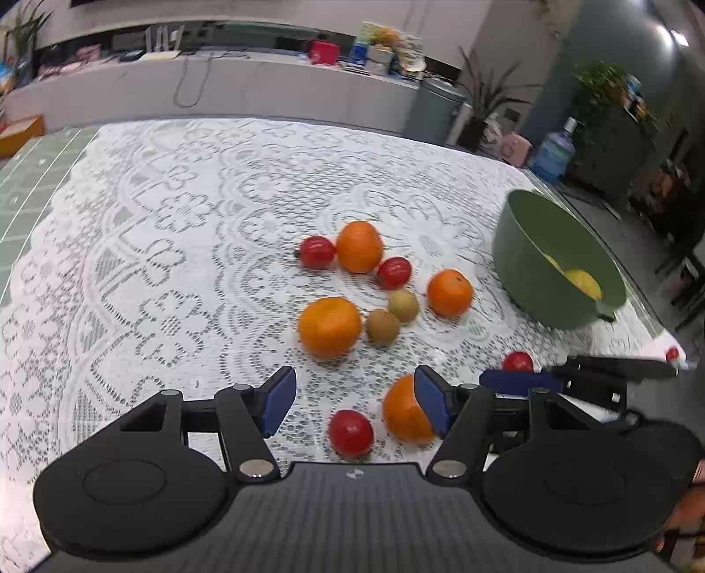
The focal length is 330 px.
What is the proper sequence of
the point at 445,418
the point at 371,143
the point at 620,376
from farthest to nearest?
the point at 371,143 > the point at 620,376 > the point at 445,418

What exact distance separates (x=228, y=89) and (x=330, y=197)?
56.03 inches

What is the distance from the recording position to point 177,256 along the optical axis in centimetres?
26.3

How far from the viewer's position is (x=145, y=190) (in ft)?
1.01

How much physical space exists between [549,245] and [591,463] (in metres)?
0.46

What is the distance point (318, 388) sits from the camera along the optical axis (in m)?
0.23

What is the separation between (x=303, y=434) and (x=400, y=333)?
0.396ft

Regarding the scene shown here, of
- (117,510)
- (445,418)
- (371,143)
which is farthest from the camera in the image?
(371,143)

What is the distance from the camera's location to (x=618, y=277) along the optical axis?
0.33 m

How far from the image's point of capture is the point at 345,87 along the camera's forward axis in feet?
4.88

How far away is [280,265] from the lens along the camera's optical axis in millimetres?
291

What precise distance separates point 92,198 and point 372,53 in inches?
70.52

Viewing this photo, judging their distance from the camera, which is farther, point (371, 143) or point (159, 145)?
point (371, 143)

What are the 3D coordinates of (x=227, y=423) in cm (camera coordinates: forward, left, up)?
(7.7, 3.3, -3.4)

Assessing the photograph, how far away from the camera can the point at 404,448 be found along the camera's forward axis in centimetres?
21.1

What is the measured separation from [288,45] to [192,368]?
1.95 m

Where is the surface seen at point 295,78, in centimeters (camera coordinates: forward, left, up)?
(138.1, 29.4, 108.7)

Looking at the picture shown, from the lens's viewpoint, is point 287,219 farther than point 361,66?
No

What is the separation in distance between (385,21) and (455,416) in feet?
6.85

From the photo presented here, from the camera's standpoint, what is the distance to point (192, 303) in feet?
0.78

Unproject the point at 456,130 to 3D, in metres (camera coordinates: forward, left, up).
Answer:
(1.842, -0.652, 1.044)

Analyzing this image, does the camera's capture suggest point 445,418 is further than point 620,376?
No

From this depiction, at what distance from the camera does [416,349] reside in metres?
0.27
